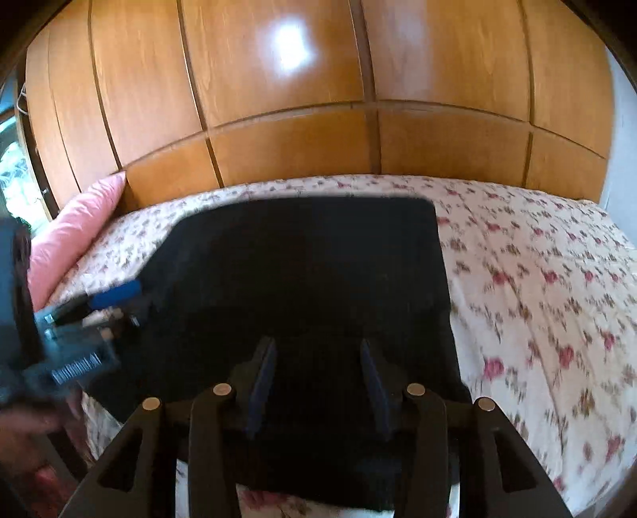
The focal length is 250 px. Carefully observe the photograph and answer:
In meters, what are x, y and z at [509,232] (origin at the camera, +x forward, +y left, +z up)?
(0.267, -0.278, 0.062)

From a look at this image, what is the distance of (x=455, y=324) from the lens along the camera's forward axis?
0.175m

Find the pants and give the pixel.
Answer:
[303,263]

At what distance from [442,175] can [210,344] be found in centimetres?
53.5

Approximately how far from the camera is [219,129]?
46.8 cm

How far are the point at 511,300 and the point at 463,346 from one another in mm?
88

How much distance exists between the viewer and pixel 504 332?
0.520ft

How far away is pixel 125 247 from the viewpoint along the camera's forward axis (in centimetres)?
40.8

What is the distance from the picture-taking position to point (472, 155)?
406mm

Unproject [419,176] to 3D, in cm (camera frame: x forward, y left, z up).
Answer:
(42.6, -20.5, 19.7)

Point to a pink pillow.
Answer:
(76, 231)

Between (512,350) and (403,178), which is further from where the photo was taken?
(403,178)

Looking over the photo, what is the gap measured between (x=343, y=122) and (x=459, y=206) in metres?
0.282

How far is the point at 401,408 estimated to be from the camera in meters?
0.068

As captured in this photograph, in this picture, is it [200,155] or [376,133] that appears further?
[200,155]

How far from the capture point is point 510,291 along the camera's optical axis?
19.1 cm

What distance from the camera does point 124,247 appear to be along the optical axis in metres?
0.409

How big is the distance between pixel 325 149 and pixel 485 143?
1.181 feet

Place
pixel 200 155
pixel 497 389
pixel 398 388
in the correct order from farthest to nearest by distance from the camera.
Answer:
pixel 200 155, pixel 497 389, pixel 398 388
